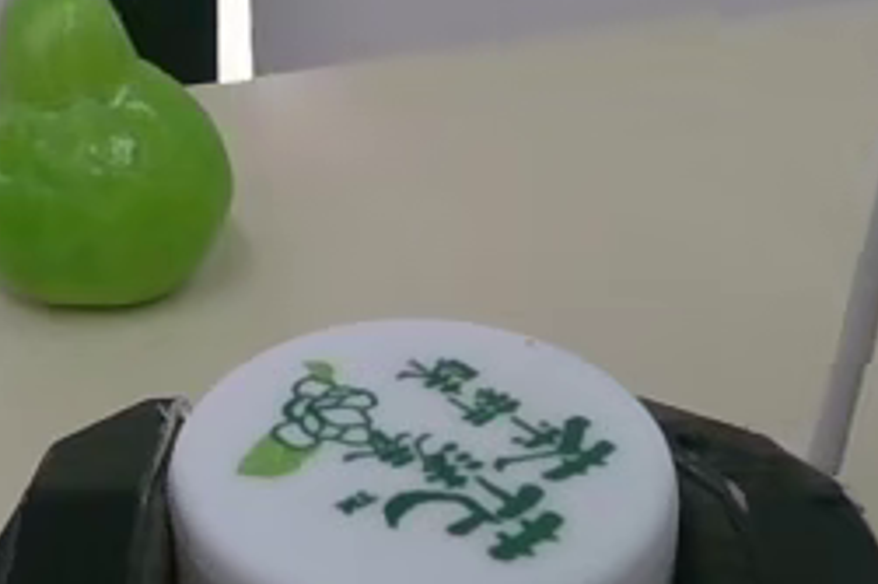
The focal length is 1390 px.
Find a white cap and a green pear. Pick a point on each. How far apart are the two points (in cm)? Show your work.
White cap: pixel (421, 512), depth ≈ 7.7 cm
Green pear: pixel (92, 152), depth ≈ 36.2 cm
Gap in the image plane ≈ 7.7 cm
Depth gap = 36.2 - 7.7 = 28.5 cm
Distance = sqrt(gap in the image plane^2 + depth gap^2) = sqrt(7.7^2 + 28.5^2) = 29.5 cm
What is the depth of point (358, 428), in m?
0.084
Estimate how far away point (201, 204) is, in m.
0.379
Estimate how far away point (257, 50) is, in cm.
70.1
